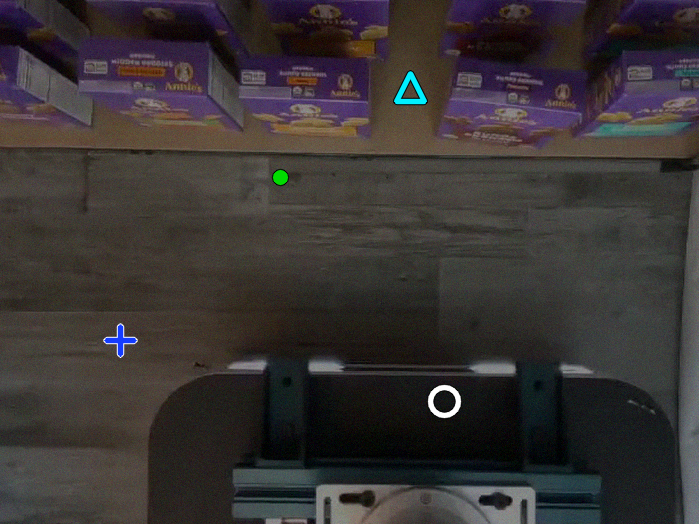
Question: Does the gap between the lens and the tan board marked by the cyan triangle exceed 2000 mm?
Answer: No.

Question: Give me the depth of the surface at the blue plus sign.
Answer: About 999 mm.

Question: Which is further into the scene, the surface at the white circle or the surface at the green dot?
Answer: The surface at the green dot.

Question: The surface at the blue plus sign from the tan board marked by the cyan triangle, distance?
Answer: About 542 mm.

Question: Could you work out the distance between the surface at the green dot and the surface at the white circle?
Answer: About 464 mm.

